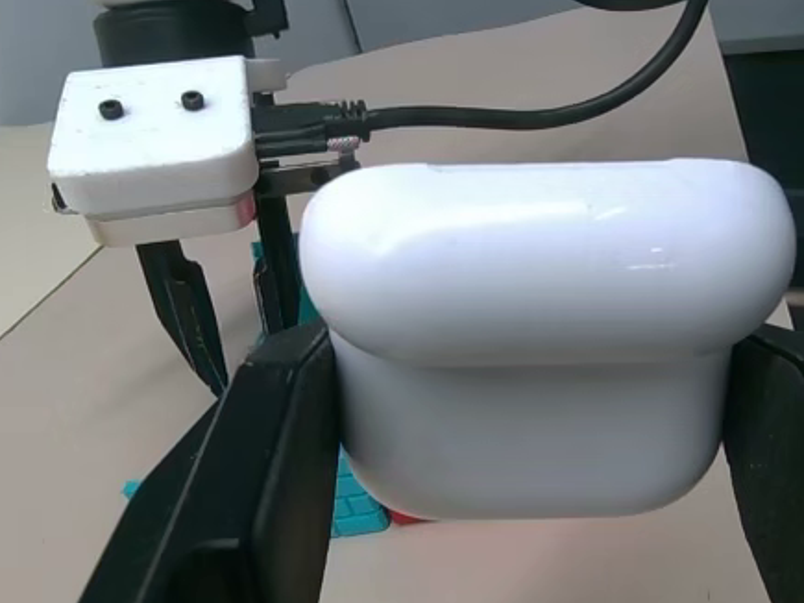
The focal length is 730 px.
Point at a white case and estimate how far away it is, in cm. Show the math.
Position in the image: (551, 332)
Opposite edges: (333, 344), (747, 335)
Size in pixels = sqrt((747 - 333)^2 + (344 - 335)^2) = 414 px
True size: about 4.6 cm
Depth = focal length * true size / size in pixels = 730 * 4.6 / 414 = 8.1 cm
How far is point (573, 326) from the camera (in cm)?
7.4
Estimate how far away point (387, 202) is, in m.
0.074
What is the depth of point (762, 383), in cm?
8.4
